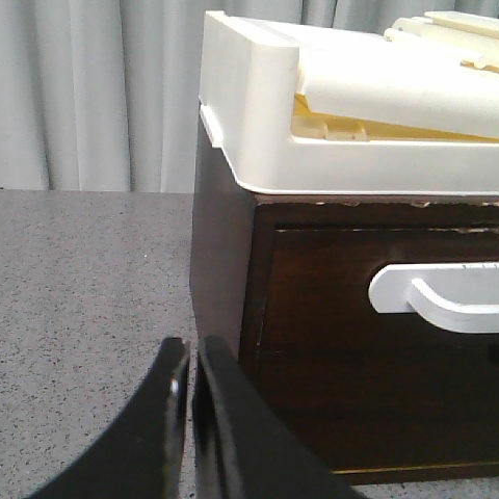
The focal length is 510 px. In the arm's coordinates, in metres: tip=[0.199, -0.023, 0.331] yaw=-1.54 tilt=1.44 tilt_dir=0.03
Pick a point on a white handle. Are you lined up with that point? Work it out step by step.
White handle: pixel (445, 296)
Going straight down, the gripper lands: below the image
Gap right in the image ≈ 0.136 m
Gap up in the image ≈ 0.136 m
Image right, in the arm's axes = (cos(yaw), sin(yaw)) = (cos(-1.54), sin(-1.54)) = (0.031, -1.000)
Image up, in the arm's axes = (-sin(yaw), cos(yaw)) = (1.000, 0.031)
Move = gap right × image right + gap up × image up = 0.136 × (0.031, -1.000) + 0.136 × (1.000, 0.031) = (0.140, -0.132) m
Target = tip + move = (0.199, -0.023) + (0.140, -0.132) = (0.339, -0.155) m
Length of the move = √(0.140² + (-0.132)²) = 0.192 m
Lined up (within 0.02 m)? 0.192 ≥ 0.02, so no
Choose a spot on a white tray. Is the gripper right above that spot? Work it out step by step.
White tray: pixel (279, 115)
Going straight down, the gripper lands: below the image
Gap right in the image ≈ 0.040 m
Gap up in the image ≈ 0.153 m
Image right, in the arm's axes = (cos(yaw), sin(yaw)) = (cos(-1.54), sin(-1.54)) = (0.031, -1.000)
Image up, in the arm's axes = (-sin(yaw), cos(yaw)) = (1.000, 0.031)
Move = gap right × image right + gap up × image up = 0.040 × (0.031, -1.000) + 0.153 × (1.000, 0.031) = (0.154, -0.035) m
Target = tip + move = (0.199, -0.023) + (0.154, -0.035) = (0.353, -0.058) m
Length of the move = √(0.154² + (-0.035)²) = 0.158 m
Lined up (within 0.02 m)? 0.158 ≥ 0.02, so no
